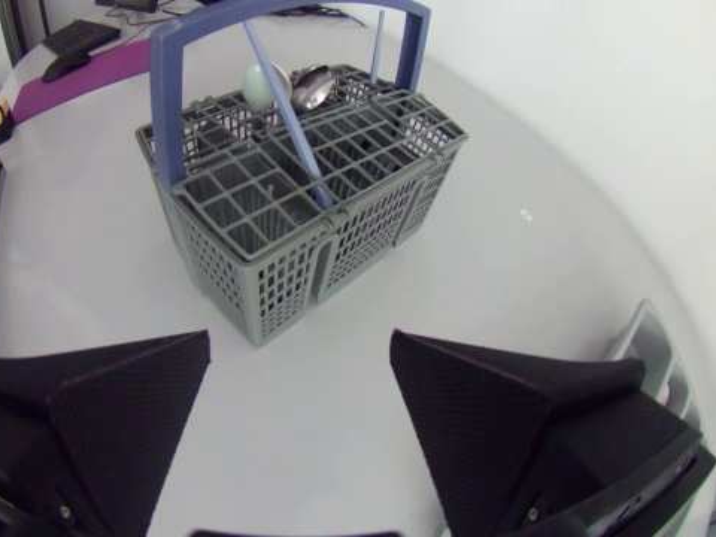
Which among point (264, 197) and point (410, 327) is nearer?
point (264, 197)

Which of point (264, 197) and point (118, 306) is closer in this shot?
point (264, 197)

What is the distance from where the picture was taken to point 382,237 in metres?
0.275

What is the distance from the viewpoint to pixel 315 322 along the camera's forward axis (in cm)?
26.8

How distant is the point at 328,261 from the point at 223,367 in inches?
4.43

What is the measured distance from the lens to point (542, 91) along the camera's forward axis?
0.535 metres

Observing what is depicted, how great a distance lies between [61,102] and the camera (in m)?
0.372

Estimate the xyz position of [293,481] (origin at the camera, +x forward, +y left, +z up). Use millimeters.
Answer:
(196, 38, -146)

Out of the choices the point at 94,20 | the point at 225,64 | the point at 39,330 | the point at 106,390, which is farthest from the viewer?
the point at 94,20

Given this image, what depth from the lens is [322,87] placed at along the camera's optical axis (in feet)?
0.704

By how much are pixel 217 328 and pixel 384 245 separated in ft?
0.509

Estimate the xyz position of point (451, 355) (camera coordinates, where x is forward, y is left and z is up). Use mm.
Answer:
(79, -23, -21)

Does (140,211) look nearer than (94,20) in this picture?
Yes

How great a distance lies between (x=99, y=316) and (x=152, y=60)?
218 millimetres

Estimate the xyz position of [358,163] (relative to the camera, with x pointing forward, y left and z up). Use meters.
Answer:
(0.198, -0.001, 0.063)

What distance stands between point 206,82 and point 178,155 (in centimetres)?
42.4

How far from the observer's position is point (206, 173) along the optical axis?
0.163m

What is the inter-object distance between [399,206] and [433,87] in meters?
0.479

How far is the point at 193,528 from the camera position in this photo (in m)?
0.158

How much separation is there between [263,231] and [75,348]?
203 millimetres

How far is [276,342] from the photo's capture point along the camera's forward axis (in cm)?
25.2

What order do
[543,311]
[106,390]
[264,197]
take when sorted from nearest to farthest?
1. [106,390]
2. [264,197]
3. [543,311]

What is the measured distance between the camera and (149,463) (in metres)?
0.061
